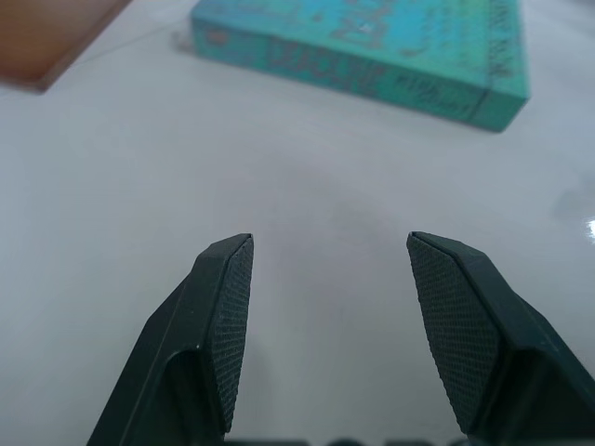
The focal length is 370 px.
Q: Which one is deeper in the image, the surface at <416, 43> or the surface at <228, 350>?
A: surface at <416, 43>
Q: How much distance separates the camera from the surface at <390, 54>? Measure in cm.
A: 23.5
Q: What distance separates the surface at <233, 43> from the camera? Measure in cm.
A: 24.6
Q: How far does the surface at <460, 108> lie from the point of view of this shot? Measure in cm.
A: 24.3
Q: dist the surface at <374, 119> to the surface at <460, 108>? Measure in cm.
A: 5.9
Q: How much distance lies between the surface at <416, 43> and the surface at <390, 54>, point to point? Measure in cm.
A: 2.5
Q: I need to know if the surface at <377, 55> is closer than 29 cm to the camera.
A: Yes.
